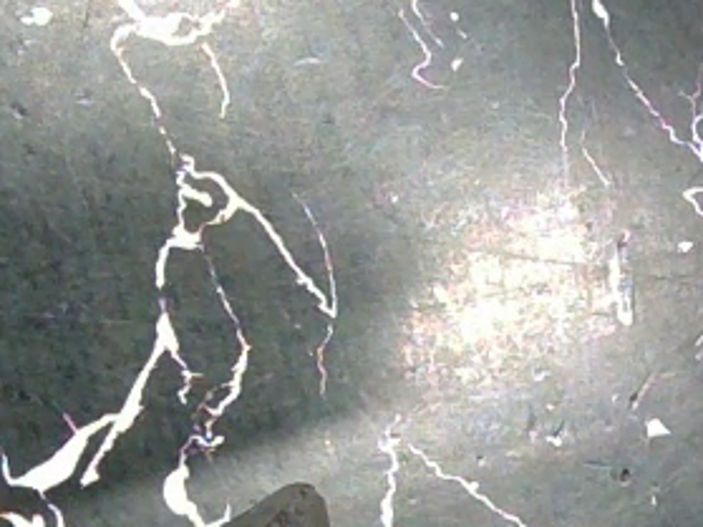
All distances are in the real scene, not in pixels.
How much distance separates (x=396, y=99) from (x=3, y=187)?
74 millimetres

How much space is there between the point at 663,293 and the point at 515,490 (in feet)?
0.18

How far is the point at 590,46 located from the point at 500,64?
0.02 m

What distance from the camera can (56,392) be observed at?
22.1cm

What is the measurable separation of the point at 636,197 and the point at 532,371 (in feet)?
0.15

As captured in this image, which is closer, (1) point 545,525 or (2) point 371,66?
(2) point 371,66

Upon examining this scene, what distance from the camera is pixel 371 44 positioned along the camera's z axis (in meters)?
0.22

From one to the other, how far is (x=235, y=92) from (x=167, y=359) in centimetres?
5.3

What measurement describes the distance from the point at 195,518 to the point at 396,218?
7.4 centimetres

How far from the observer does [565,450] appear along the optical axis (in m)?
0.24

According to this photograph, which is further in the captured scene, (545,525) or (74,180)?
(545,525)

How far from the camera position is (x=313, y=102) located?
0.726 feet

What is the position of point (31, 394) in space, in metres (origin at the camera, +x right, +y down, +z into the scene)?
(-0.059, 0.025, 0.220)

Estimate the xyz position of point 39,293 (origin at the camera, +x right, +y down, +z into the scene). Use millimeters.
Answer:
(-56, 6, 218)

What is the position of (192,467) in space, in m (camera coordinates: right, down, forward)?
(-0.031, 0.042, 0.228)

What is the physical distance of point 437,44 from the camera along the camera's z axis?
0.22 meters

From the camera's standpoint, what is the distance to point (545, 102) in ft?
0.75

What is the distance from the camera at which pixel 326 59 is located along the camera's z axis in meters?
0.22

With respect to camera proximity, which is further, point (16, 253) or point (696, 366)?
point (696, 366)

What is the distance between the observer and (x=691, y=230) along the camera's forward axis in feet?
0.79

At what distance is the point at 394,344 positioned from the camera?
0.761 feet
